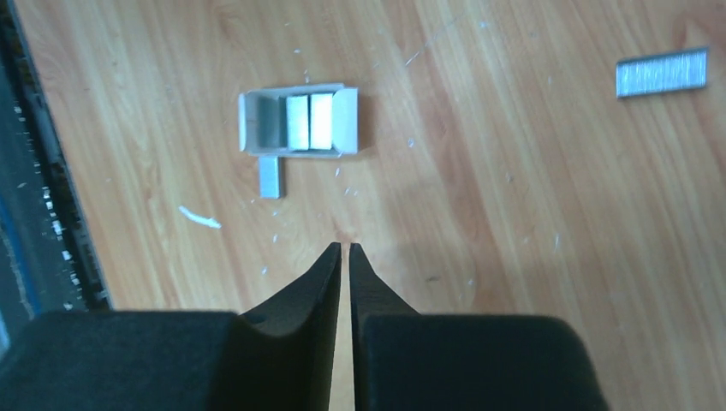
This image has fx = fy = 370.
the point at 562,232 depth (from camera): 151 mm
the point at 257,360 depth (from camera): 43 mm
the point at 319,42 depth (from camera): 181 mm
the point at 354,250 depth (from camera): 136 mm
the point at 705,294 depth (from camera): 135 mm
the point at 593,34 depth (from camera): 138 mm
